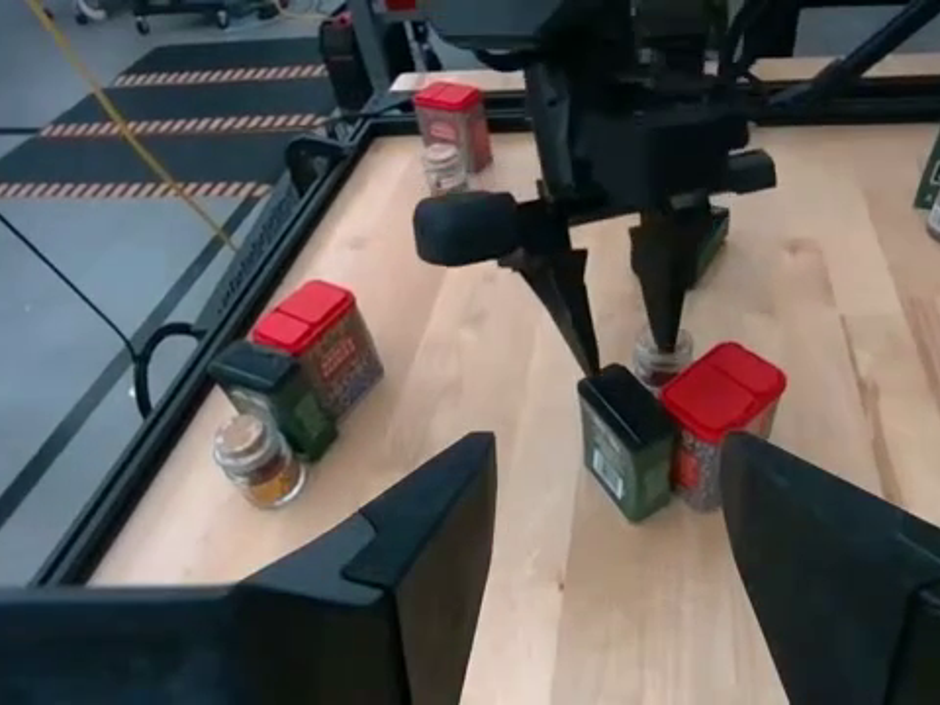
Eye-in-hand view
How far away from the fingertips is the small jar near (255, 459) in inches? 13.5 inches
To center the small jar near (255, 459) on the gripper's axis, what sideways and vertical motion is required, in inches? 7.5 inches left, 5.4 inches down
